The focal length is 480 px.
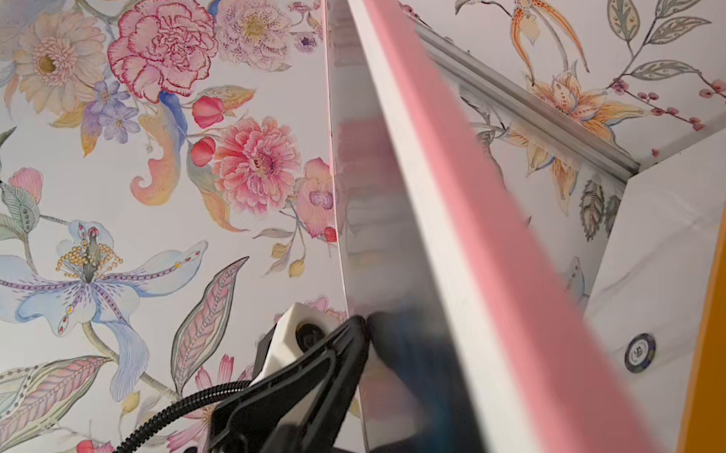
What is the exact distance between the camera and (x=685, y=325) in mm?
446

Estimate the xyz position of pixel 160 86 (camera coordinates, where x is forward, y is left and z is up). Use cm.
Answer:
(66.7, 28.0, 18.4)

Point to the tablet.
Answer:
(457, 255)

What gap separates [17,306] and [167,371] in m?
0.185

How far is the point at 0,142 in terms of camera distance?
618mm

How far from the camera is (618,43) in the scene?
0.570m

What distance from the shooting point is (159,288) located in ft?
2.008

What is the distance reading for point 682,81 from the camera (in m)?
0.563

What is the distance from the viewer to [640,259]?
562 mm

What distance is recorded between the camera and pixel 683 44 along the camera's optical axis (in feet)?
1.726

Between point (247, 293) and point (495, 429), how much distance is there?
59.2cm

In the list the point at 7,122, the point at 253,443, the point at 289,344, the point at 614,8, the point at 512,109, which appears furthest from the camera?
the point at 512,109

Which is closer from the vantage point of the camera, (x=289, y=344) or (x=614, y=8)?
(x=289, y=344)

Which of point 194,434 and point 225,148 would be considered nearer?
point 194,434

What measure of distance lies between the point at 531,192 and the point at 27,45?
2.412ft

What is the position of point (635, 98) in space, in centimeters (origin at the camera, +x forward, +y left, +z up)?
(62.3, -37.1, 16.4)

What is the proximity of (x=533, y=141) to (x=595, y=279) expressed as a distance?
22.1cm

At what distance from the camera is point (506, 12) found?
624 mm
